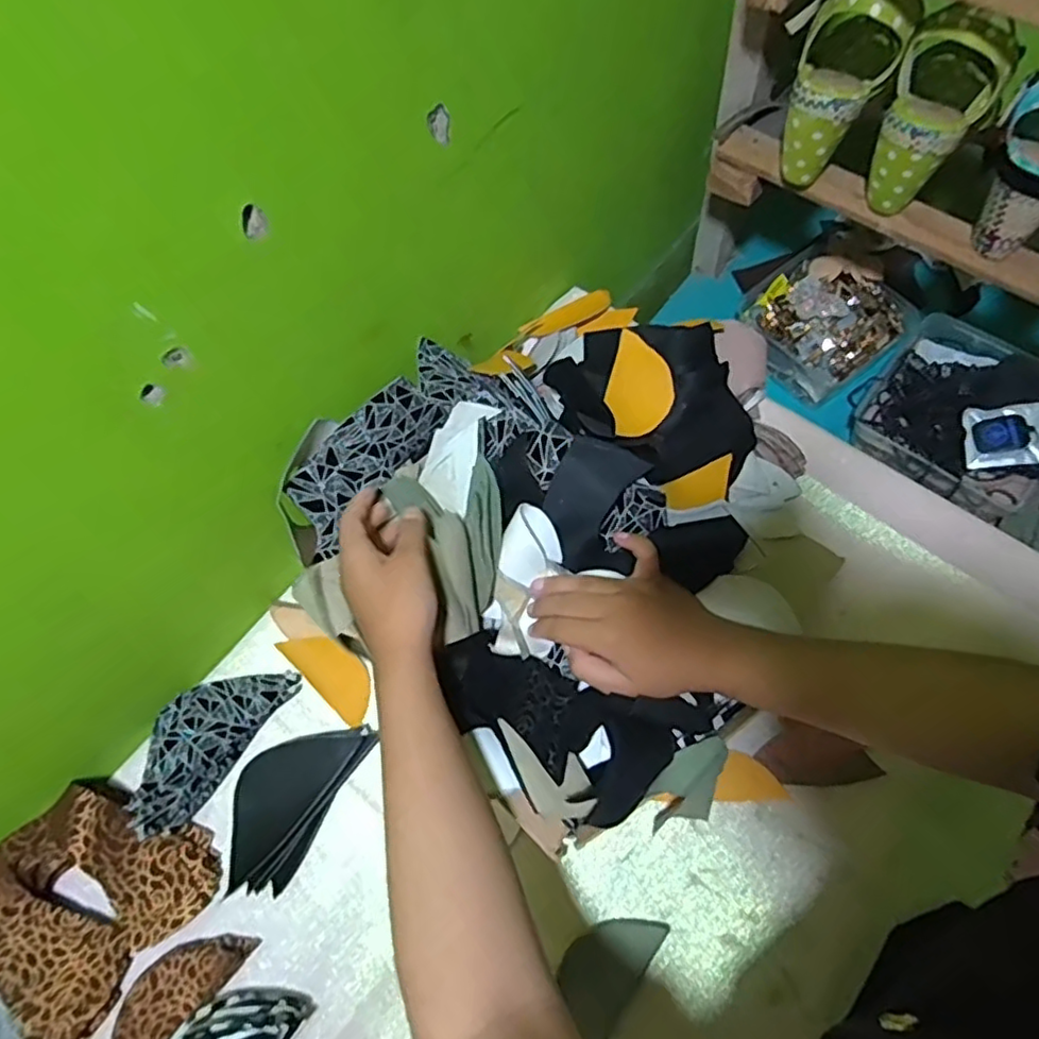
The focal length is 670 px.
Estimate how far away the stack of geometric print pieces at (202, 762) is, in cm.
55.3
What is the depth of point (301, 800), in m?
0.54
